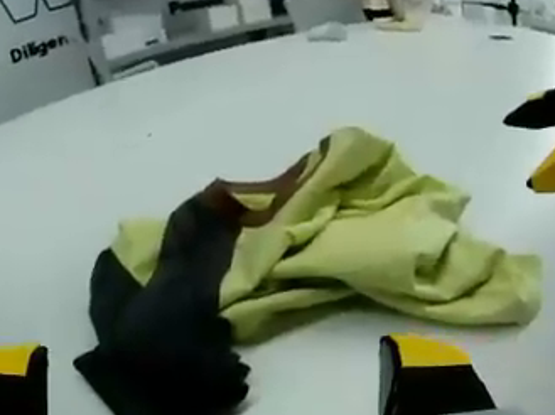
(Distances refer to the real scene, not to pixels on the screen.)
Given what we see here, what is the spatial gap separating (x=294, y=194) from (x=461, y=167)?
0.650ft

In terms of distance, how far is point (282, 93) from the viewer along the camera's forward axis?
0.622 meters

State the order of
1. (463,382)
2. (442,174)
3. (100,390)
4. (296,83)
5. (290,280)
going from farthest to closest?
(296,83)
(442,174)
(290,280)
(100,390)
(463,382)

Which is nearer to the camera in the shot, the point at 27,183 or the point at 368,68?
the point at 27,183

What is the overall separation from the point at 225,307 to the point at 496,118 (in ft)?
1.524

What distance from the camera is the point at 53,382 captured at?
0.183 m

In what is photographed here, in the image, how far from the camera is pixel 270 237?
269 mm

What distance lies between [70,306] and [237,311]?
0.138 meters

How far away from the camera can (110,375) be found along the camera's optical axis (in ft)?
0.615

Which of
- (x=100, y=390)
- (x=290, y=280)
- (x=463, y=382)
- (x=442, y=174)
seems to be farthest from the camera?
(x=442, y=174)

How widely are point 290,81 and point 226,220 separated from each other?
0.469 metres

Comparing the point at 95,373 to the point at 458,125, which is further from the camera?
the point at 458,125

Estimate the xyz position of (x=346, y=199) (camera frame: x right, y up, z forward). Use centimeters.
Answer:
(5.8, 0.6, 29.7)

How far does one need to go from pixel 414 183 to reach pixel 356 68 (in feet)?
1.677

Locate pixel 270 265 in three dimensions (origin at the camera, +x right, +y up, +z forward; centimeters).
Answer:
(-0.4, -4.1, 24.9)

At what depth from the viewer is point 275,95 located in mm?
613

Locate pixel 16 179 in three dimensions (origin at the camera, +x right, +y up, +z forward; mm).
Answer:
(-410, 40, 456)

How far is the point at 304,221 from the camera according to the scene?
279 millimetres

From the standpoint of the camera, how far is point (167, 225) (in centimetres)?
29.1

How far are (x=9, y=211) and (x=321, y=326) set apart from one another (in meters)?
0.413

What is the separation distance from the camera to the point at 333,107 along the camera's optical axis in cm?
53.6

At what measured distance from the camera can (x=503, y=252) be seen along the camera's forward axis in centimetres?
23.5
